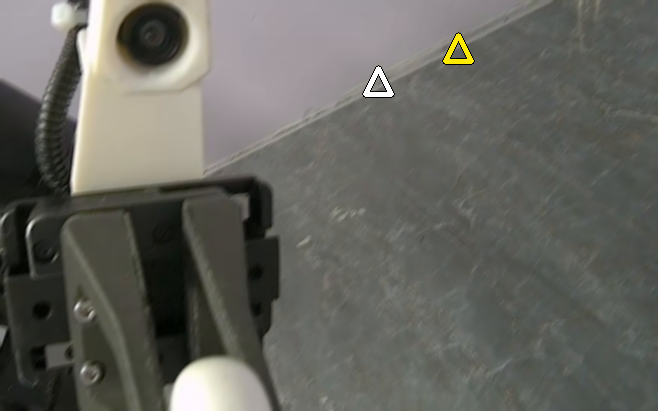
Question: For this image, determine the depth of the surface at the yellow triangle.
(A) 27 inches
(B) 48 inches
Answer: (A) 27 inches

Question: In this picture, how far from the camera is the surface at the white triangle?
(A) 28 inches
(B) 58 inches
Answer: (A) 28 inches

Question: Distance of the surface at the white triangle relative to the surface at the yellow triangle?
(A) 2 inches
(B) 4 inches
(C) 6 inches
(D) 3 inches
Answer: (B) 4 inches

